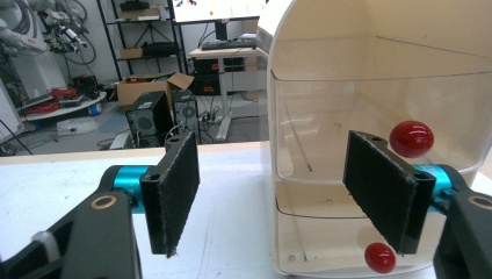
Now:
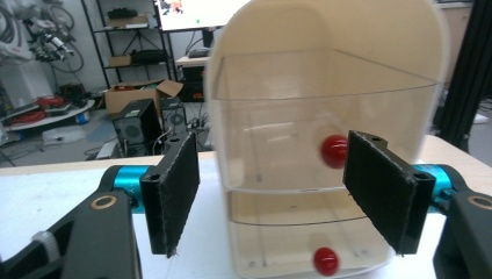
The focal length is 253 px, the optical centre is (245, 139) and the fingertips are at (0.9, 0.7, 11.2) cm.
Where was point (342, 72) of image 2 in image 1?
[387, 60]
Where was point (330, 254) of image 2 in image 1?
[384, 250]
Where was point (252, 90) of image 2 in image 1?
[299, 76]
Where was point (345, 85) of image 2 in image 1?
[389, 74]
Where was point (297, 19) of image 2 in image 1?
[340, 3]
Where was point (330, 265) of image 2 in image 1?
[385, 262]
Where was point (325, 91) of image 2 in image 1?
[364, 81]
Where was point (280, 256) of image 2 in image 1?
[324, 250]
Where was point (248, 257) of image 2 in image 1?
[288, 251]
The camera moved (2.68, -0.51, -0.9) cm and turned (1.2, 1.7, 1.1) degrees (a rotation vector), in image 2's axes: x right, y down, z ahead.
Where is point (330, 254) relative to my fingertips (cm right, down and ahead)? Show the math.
In image 1: (384, 250)
Lens distortion: small
Without the rotation = (384, 250) rotated by (-1.2, -1.7, -1.1) degrees = (378, 252)
Shift in x = 378 - 330 = 48 px
Pixels from centre = 378 - 245 = 133 px
Depth = (focal length * move right - pixels from centre * move ahead) / shift = (253 * 2.68 - 133 * (-0.9)) / 48 = (678.04 - (-119.7)) / 48 = 797.74 / 48 = 16.6 cm
Right of the camera = (x - centre x) * depth / focal length = (330 - 245) * 16.6 / 253 = 5.6 cm
Down from the camera = (y - centre y) * depth / focal length = (254 - 139) * 16.6 / 253 = 7.5 cm
Offset = (right, down, depth) - fingertips = (5.6, 7.5, 16.6) - (0.9, 0.7, 11.2) = (4.7, 6.8, 5.4) cm
Would closing now pinch that exact spot? no
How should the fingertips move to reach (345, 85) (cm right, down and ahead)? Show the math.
In image 1: (389, 74)
Lens distortion: small
Without the rotation = (389, 74) rotated by (-1.2, -1.7, -1.1) degrees = (377, 78)
Shift in x = 377 - 345 = 32 px
Pixels from centre = 377 - 245 = 132 px
Depth = (focal length * move right - pixels from centre * move ahead) / shift = (253 * 2.68 - 132 * (-0.9)) / 32 = (678.04 - (-118.8)) / 32 = 796.84 / 32 = 24.9 cm
Right of the camera = (x - centre x) * depth / focal length = (345 - 245) * 24.9 / 253 = 9.8 cm
Down from the camera = (y - centre y) * depth / focal length = (85 - 139) * 24.9 / 253 = -5.3 cm
Offset = (right, down, depth) - fingertips = (9.8, -5.3, 24.9) - (0.9, 0.7, 11.2) = (8.9, -6.0, 13.7) cm
Would closing now pinch that exact spot? no
